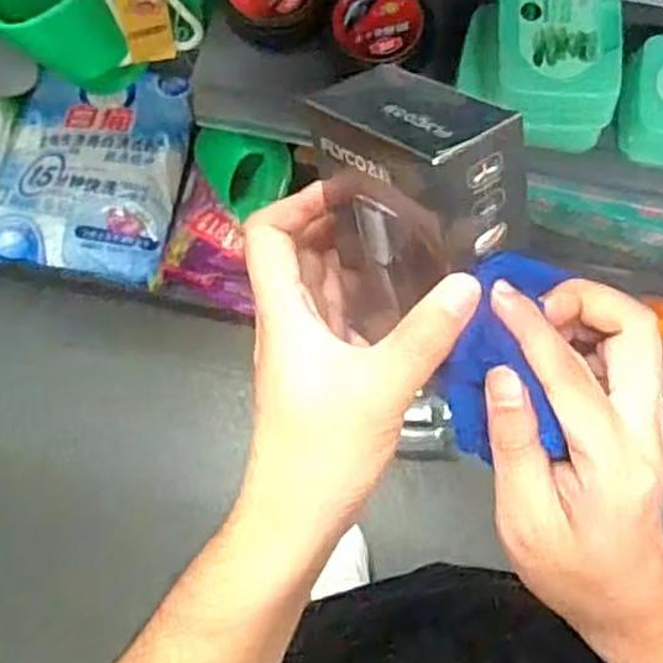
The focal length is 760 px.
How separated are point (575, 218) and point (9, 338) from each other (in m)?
1.113

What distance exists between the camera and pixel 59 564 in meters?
1.514

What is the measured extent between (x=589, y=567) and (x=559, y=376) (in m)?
0.072

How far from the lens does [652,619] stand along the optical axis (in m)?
0.296

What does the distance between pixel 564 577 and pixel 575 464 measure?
4.5 cm

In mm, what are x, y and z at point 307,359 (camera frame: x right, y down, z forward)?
(-7, 8, 293)

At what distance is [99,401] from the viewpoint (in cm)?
150.8

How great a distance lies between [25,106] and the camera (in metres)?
1.324

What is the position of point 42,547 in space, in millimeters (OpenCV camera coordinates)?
(-492, 358, 1529)

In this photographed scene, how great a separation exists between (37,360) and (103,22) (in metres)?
0.963

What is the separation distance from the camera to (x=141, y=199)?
4.283 feet

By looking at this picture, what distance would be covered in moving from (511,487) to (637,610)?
0.225ft

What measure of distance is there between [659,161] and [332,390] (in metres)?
0.425

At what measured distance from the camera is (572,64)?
510mm

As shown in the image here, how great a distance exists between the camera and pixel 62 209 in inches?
51.50

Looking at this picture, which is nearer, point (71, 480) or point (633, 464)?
point (633, 464)

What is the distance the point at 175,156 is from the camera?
1.309 meters

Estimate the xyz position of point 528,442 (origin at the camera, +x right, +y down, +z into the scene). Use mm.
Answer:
(72, 38, 278)

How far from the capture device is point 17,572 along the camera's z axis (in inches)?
60.53
